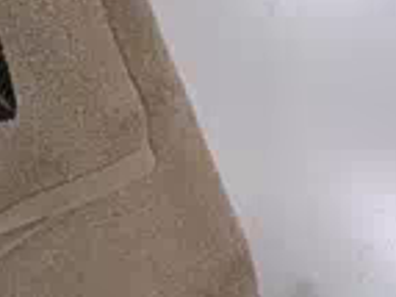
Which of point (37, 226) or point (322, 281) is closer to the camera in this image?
point (37, 226)

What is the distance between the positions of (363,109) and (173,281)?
8.05 inches

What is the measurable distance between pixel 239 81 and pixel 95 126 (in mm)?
108

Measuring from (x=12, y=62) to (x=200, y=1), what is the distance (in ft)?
0.371

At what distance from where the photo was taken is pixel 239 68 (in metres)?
0.378

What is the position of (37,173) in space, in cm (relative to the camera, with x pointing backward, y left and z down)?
(-30.8, 8.1, 1.3)

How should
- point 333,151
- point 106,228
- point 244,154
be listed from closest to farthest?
point 106,228 → point 244,154 → point 333,151

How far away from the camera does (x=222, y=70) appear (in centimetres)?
37.1

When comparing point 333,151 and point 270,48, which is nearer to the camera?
point 270,48

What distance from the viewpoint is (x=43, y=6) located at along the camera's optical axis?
274mm

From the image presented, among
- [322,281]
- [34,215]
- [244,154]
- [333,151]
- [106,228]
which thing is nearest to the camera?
[34,215]

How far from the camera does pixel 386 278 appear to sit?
63.8cm

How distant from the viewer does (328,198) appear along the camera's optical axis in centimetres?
50.0

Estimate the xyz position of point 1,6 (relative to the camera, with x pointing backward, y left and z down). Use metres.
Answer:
(-0.265, 0.083, -0.059)

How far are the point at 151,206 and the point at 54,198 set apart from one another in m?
0.070

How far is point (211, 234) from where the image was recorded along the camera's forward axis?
404 mm

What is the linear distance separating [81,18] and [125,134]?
0.226 ft

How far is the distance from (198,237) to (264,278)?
119 mm

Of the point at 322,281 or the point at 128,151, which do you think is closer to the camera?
the point at 128,151

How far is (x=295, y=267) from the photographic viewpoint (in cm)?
51.5

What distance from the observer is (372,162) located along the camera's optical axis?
51.8cm

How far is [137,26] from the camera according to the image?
0.304 metres

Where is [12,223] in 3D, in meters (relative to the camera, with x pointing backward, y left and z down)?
(-0.310, 0.095, 0.039)
